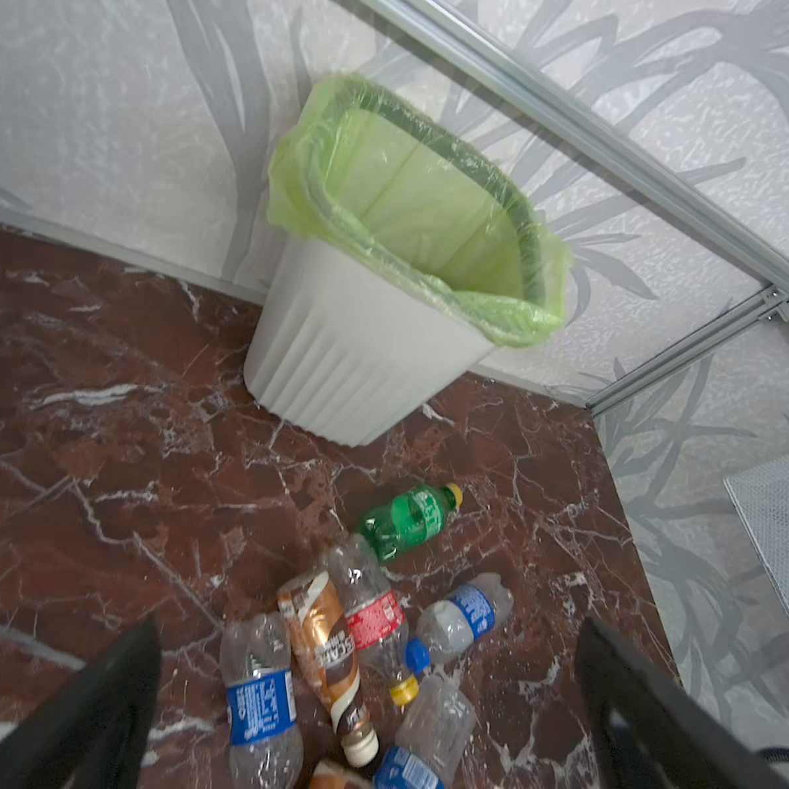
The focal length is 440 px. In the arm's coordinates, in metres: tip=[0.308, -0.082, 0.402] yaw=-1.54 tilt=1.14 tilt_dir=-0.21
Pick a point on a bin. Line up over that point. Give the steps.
Bin: at (354, 356)
Spot straight below the gripper: (152, 712)
Offset right in the image ≈ 0.096 m
Offset up in the image ≈ 0.260 m
Image right, in the arm's axes = (cos(yaw), sin(yaw)) = (cos(-1.54), sin(-1.54)) = (0.031, -1.000)
Image up, in the arm's axes = (-sin(yaw), cos(yaw)) = (1.000, 0.031)
Move = offset right × image right + offset up × image up = 0.096 × (0.031, -1.000) + 0.260 × (1.000, 0.031) = (0.263, -0.088) m
New position = tip + move = (0.308, -0.082) + (0.263, -0.088) = (0.571, -0.170) m
Distance to move = √(0.263² + (-0.088)²) = 0.277 m
Lined up before the move (within 0.02 m)? 0.277 ≥ 0.02, so no
